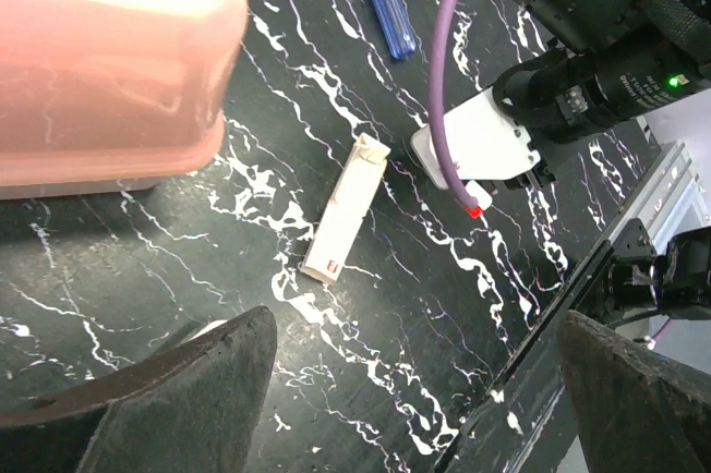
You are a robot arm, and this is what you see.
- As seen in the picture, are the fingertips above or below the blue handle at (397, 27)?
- Below.
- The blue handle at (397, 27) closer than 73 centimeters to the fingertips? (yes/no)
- Yes.
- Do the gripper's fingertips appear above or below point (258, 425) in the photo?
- Above.
